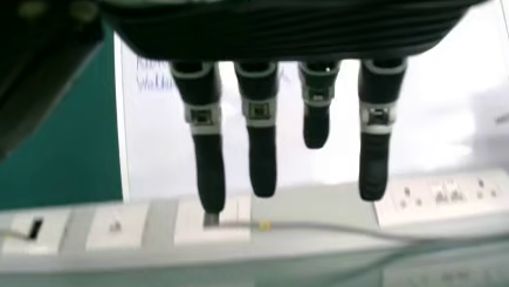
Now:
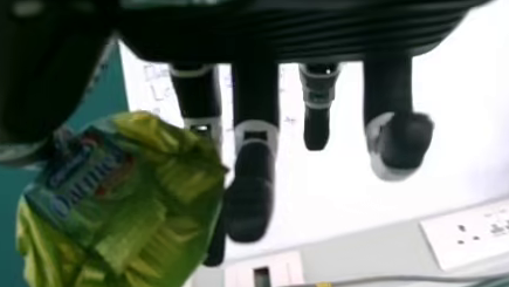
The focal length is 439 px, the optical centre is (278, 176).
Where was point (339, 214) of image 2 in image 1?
[295, 166]
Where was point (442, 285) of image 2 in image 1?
[378, 240]
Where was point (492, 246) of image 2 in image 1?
[433, 212]
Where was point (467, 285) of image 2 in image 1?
[404, 243]
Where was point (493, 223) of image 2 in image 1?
[438, 191]
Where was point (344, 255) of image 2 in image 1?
[292, 203]
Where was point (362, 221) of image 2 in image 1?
[315, 175]
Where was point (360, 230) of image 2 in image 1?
[313, 183]
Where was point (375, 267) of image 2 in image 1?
[318, 216]
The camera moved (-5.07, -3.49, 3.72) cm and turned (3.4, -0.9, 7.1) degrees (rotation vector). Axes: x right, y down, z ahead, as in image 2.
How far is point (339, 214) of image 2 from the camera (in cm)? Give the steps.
In image 1: (295, 166)
Lens distortion: small
Corrected for the turn = (295, 166) rotated by (-3.4, 0.9, -7.1) degrees = (302, 190)
Shift in x = 302 − 339 = -37 px
Pixels from centre = 302 − 278 = 24 px
Depth = (focal length × move right − pixels from centre × move ahead) / shift = (439 × (-5.07) − 24 × 3.72) / (-37) = (-2225.73 − 89.28) / (-37) = -2315.01 / (-37) = 62.6 cm
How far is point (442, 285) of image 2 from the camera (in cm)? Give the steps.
In image 1: (378, 240)
Lens distortion: too large to triangulate
Depth by eye ≈ 51.3 cm
